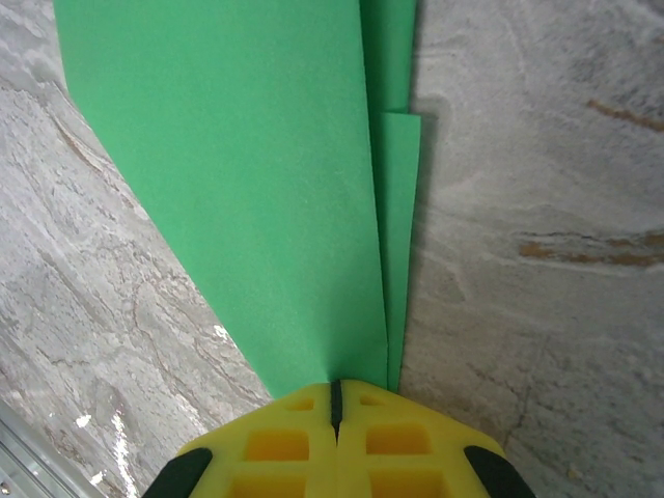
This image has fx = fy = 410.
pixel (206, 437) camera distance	2.7 inches
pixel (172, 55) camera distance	3.3 inches
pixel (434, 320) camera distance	3.0 inches
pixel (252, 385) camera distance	4.4 inches
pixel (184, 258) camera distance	4.2 inches
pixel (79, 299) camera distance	5.9 inches
